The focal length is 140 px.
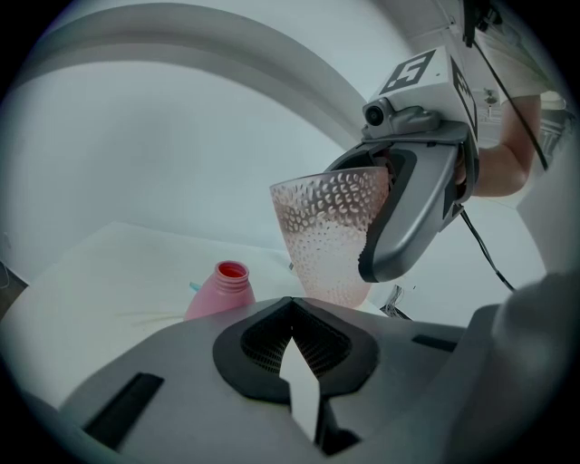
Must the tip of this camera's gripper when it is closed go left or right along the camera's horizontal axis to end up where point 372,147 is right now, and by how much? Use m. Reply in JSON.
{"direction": "right", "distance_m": 0.077}

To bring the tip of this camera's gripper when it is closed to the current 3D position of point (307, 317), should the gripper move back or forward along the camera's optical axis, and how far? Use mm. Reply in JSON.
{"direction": "back", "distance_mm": 45}

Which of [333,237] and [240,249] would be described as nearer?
[333,237]

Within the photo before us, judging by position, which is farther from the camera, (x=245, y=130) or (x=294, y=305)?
(x=245, y=130)

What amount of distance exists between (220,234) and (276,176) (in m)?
0.309

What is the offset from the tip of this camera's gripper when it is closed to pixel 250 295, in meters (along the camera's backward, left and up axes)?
(0.015, 0.038, 0.005)

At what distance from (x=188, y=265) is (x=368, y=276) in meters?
0.350

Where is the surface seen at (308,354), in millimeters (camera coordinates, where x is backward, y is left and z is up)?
(-66, -11, -75)

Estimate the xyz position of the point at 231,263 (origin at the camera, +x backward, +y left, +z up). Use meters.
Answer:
(-0.101, 0.047, -0.025)

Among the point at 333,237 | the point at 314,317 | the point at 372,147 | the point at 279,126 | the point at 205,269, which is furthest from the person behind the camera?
the point at 279,126

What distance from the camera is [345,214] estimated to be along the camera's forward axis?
0.253ft

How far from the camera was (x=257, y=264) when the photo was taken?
417 mm

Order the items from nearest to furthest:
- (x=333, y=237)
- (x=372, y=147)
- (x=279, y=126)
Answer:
(x=333, y=237) < (x=372, y=147) < (x=279, y=126)

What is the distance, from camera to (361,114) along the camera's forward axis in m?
0.487

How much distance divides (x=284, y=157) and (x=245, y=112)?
22.0cm

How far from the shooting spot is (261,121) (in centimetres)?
41.6

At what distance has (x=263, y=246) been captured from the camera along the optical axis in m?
0.574

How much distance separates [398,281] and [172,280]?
92.50 inches

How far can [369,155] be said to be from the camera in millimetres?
121

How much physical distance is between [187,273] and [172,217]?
0.869 feet

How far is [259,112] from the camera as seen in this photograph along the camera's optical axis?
0.401 metres

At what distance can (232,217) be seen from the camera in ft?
1.577

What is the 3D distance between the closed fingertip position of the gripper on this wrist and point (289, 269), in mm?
356

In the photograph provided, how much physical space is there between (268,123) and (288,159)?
0.156m

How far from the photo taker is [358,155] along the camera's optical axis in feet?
0.414

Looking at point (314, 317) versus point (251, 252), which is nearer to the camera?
point (314, 317)

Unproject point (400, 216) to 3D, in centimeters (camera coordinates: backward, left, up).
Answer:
(-6.0, -5.7, 0.8)
